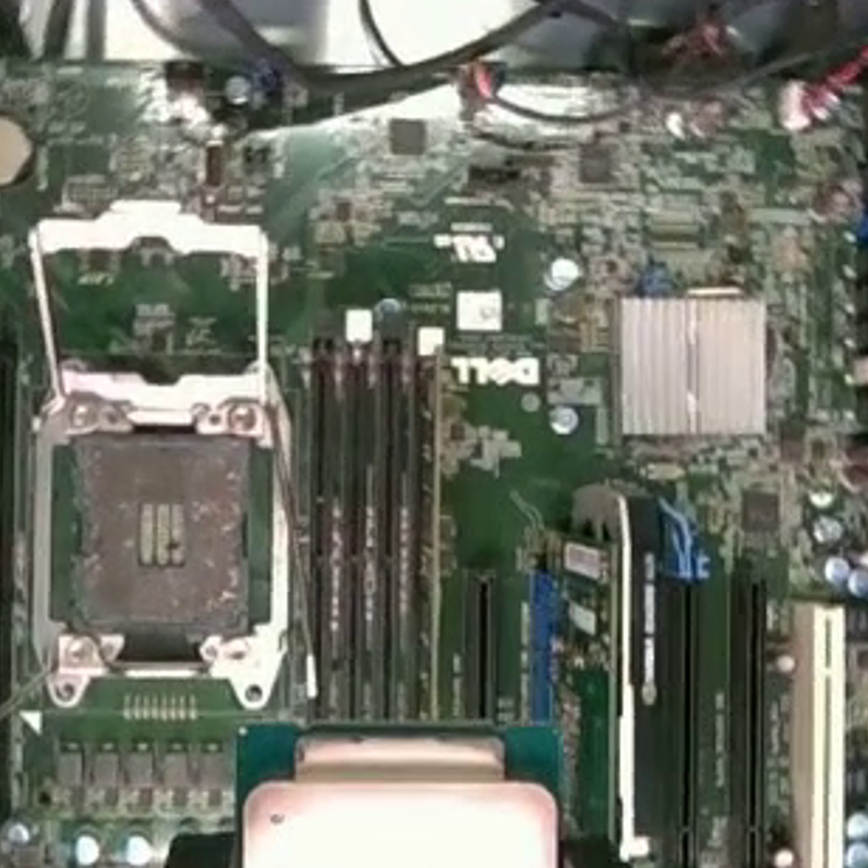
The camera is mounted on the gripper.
grip width for the finned silver heatsink at 691,353: 4.5 cm
